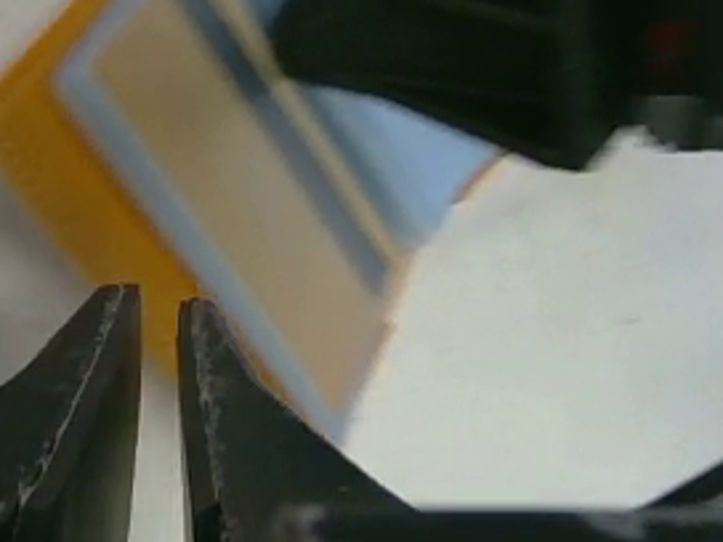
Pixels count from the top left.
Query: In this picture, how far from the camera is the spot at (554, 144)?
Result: 170 millimetres
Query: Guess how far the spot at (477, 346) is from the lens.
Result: 280 millimetres
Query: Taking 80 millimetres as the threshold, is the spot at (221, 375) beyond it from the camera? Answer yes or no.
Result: Yes
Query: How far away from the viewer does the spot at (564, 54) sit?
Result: 159 millimetres
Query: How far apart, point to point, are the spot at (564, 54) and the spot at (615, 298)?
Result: 164 millimetres
